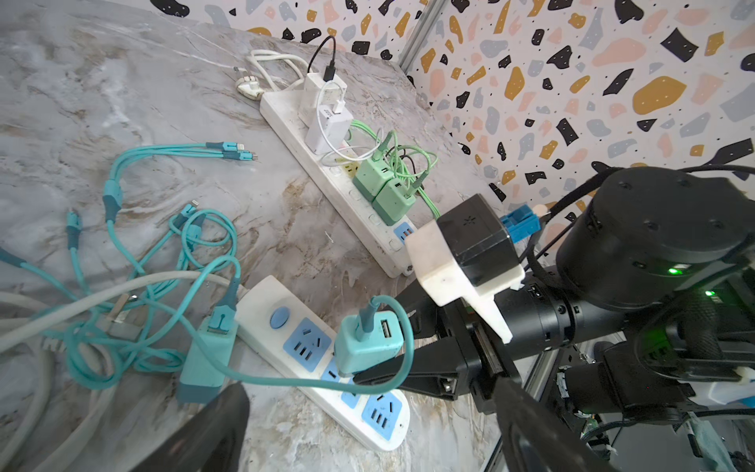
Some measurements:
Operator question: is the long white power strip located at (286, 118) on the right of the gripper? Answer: No
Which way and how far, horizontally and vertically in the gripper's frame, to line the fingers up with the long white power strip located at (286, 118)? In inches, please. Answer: The sideways and vertical offset from the gripper's axis to the long white power strip located at (286, 118) is 4.7 in left and 2.7 in up.
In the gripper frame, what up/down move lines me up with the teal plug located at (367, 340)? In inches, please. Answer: In gripper coordinates, the vertical correction needed to align with the teal plug located at (367, 340) is 1.5 in down.
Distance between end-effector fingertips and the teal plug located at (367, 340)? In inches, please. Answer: Around 2.9 in to the teal plug located at (367, 340).
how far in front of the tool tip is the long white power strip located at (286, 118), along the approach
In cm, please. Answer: Around 33.3 cm forward.
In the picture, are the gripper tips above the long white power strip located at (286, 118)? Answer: No.
